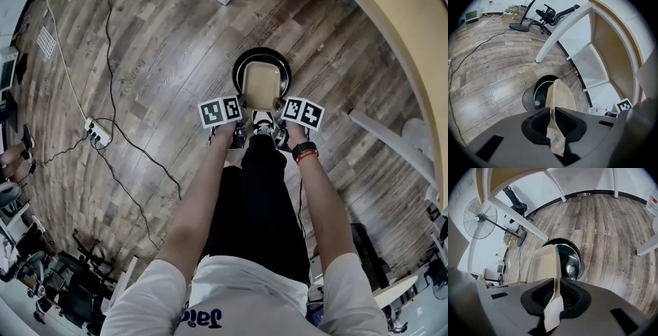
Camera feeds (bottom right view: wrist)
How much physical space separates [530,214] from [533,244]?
1.587 meters

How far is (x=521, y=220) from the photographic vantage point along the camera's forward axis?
1.248ft

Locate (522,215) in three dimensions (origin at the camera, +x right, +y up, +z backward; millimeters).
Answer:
(-906, 1078, -1300)

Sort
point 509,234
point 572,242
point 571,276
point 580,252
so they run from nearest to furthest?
point 571,276
point 580,252
point 572,242
point 509,234

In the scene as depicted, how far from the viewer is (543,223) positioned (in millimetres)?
906

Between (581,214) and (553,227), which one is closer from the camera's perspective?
(581,214)

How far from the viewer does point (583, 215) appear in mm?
504

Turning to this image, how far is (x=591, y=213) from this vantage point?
0.460 m

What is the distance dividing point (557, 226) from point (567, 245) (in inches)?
20.82

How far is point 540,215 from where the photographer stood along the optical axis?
1149 millimetres

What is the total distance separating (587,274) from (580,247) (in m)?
0.226

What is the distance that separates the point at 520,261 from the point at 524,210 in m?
1.287

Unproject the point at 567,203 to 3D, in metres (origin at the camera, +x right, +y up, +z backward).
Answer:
(0.255, 0.874, -0.759)

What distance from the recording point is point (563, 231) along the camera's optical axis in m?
0.589

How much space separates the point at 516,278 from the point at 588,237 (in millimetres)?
1260

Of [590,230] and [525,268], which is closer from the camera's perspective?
[590,230]

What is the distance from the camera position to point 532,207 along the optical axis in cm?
138.0

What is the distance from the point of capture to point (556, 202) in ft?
3.290

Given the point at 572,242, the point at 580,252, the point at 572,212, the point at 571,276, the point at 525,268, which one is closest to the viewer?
the point at 571,276

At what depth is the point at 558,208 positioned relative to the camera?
32.89 inches

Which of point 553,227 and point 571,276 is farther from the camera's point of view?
point 553,227

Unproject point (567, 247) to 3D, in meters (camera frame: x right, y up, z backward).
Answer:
(0.068, 0.020, -0.251)

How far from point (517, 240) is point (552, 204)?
4.704 feet
